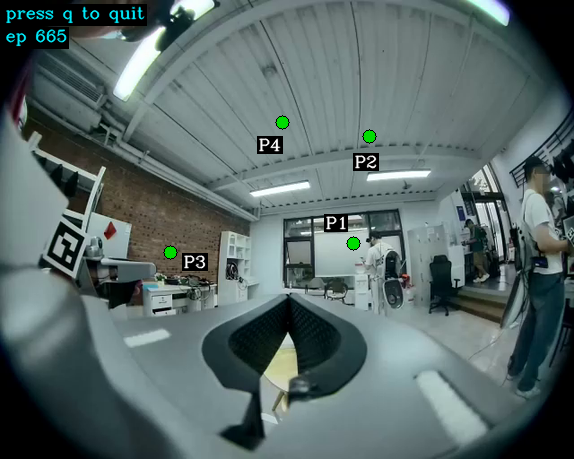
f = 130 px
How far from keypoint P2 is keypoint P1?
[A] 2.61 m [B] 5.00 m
A
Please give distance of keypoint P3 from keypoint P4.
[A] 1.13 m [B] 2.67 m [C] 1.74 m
B
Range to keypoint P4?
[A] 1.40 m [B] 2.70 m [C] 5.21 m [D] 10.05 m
A
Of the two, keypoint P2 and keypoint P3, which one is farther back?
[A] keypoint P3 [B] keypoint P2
A
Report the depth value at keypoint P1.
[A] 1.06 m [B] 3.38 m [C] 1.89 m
B
